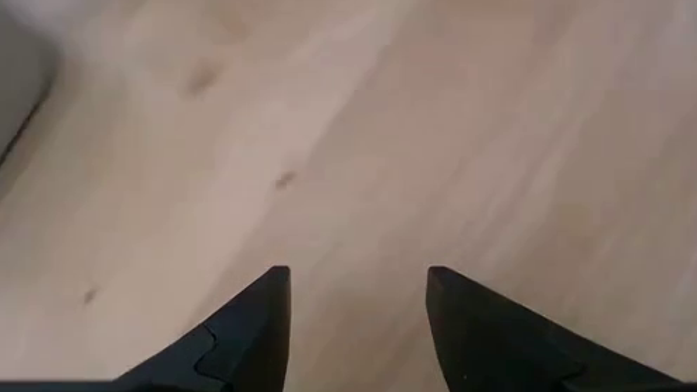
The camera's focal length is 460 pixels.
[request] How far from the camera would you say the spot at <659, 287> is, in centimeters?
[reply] Approximately 14.1 cm
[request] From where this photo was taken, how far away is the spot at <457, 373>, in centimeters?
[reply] Approximately 8.7 cm
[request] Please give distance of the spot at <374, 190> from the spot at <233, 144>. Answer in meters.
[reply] Approximately 0.053 m
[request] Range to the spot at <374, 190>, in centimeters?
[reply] Approximately 15.5 cm
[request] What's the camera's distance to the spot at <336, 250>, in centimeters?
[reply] Approximately 15.3 cm
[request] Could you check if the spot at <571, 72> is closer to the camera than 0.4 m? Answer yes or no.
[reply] Yes
